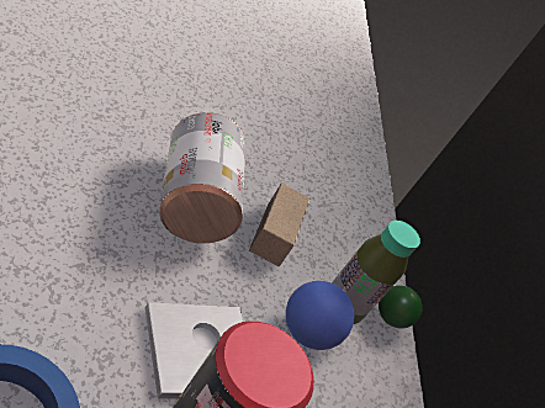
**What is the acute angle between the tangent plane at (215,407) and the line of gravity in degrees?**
Approx. 0 deg

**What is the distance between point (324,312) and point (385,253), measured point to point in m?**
Approx. 0.075 meters

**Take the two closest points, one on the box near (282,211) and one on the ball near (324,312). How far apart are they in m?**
Approx. 0.042 meters

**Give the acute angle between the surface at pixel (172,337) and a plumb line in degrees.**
Approx. 90 deg

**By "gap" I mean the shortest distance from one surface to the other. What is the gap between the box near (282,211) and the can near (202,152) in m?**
Approx. 0.024 meters

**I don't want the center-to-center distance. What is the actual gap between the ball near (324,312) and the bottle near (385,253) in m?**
Approx. 0.013 meters

